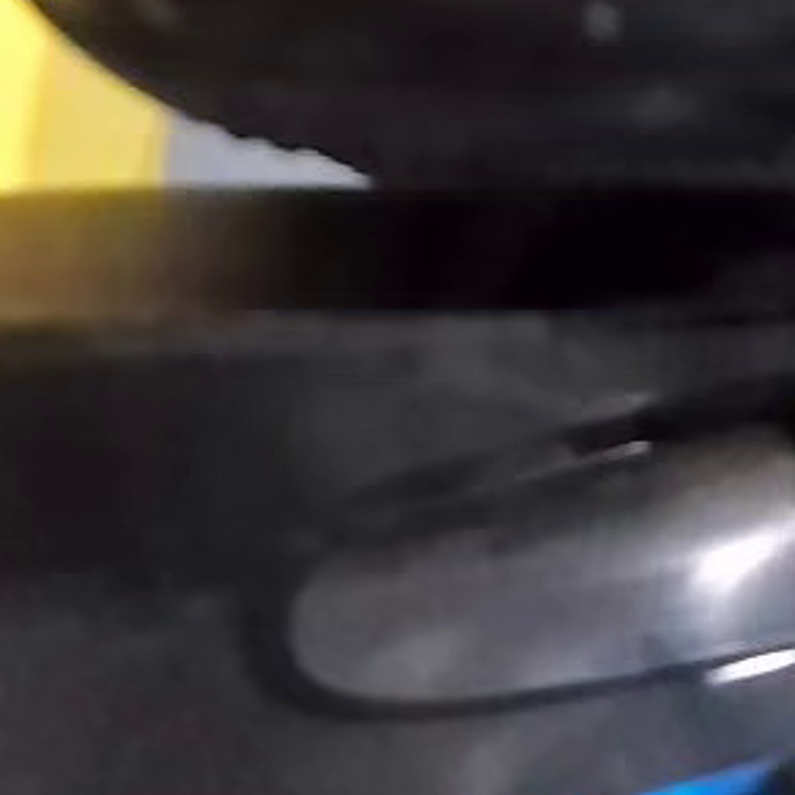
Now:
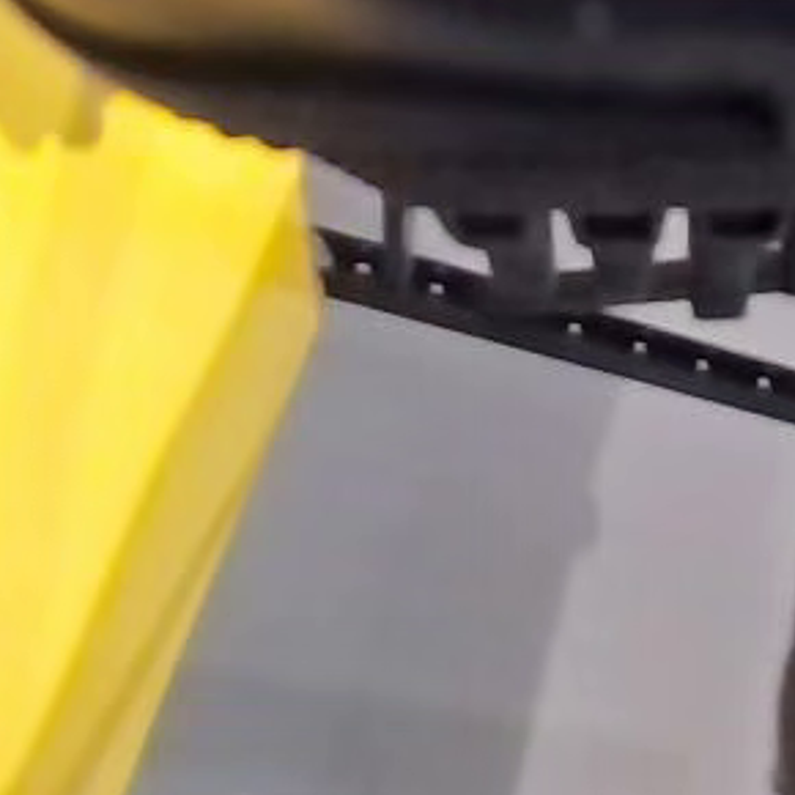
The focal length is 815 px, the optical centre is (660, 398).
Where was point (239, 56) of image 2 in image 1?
on the gripper
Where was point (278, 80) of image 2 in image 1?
on the gripper
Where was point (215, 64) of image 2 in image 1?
on the gripper
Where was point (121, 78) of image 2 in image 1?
on the gripper
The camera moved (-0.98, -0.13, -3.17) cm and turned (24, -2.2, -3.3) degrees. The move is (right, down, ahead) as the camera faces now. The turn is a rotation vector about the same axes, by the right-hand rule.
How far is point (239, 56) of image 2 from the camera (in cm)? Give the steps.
Match in image 1: it moves with the camera, so can't triangulate
Depth by eye ≈ 5.1 cm
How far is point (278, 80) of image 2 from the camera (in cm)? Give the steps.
Match in image 1: it moves with the camera, so can't triangulate
Depth by eye ≈ 5.3 cm
